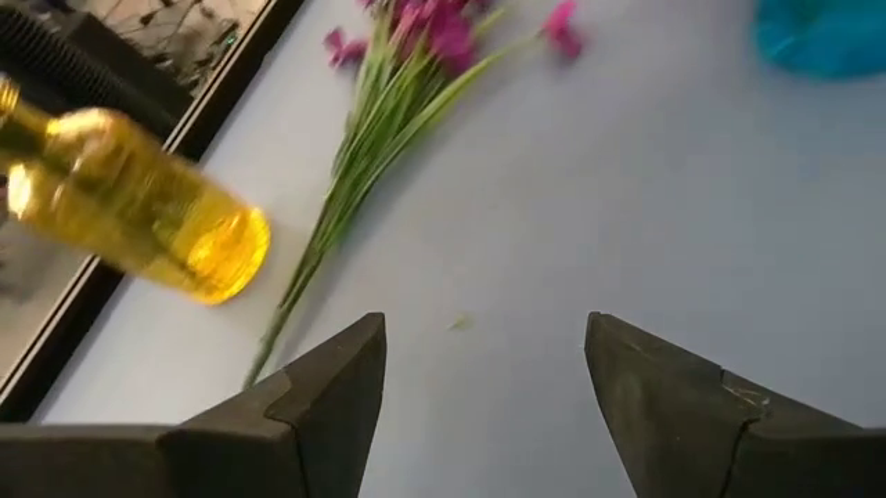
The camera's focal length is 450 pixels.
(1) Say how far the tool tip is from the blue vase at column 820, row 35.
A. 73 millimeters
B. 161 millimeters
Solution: B
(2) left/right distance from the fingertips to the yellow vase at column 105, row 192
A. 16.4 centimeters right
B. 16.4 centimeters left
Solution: B
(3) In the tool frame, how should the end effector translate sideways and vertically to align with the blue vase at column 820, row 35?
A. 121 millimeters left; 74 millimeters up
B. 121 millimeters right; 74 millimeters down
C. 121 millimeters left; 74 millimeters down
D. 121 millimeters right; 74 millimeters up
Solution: D
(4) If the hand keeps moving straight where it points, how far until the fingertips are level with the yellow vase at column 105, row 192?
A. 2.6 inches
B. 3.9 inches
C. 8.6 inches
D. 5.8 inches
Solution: B
